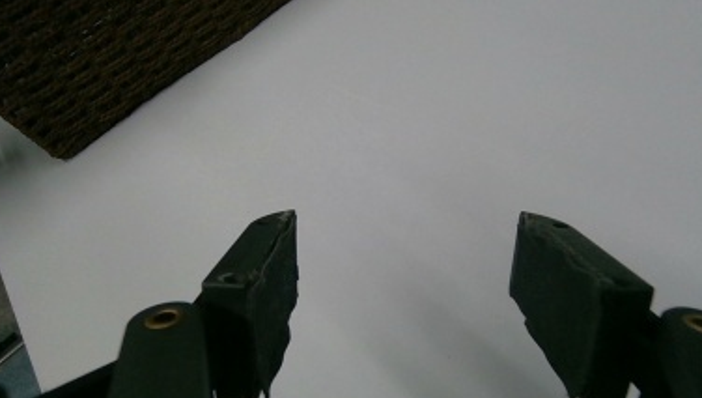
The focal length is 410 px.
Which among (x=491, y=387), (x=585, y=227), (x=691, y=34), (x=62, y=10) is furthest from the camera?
(x=62, y=10)

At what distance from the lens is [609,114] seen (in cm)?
21.3

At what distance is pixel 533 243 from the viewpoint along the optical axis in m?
0.088

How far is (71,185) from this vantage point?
333 mm

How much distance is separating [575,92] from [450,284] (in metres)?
0.138

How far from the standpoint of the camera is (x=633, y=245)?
6.66 inches

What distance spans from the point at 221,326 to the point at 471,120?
0.686 ft

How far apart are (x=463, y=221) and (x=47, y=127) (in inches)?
13.20

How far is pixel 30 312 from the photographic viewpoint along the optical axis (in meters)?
0.261

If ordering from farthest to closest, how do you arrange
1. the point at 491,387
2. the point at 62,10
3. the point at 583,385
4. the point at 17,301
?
the point at 62,10 → the point at 17,301 → the point at 491,387 → the point at 583,385

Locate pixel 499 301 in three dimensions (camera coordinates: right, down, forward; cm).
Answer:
(6.5, 4.5, 17.4)

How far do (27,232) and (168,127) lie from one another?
13.0cm

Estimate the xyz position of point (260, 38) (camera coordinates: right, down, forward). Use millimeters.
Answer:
(-85, -151, 387)

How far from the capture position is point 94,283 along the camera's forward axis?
0.260 m

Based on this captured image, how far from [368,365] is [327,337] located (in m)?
0.025

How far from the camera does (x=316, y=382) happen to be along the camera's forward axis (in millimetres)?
179

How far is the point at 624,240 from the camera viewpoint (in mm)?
172

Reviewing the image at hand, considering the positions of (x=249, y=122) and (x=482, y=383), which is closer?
(x=482, y=383)

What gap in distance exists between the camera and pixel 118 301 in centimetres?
24.4

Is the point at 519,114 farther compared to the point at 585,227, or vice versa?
the point at 519,114

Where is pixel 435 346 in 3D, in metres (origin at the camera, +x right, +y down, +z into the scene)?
(0.037, 0.063, 0.171)

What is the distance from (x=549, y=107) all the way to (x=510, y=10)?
0.355ft

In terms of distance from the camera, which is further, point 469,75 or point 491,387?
point 469,75
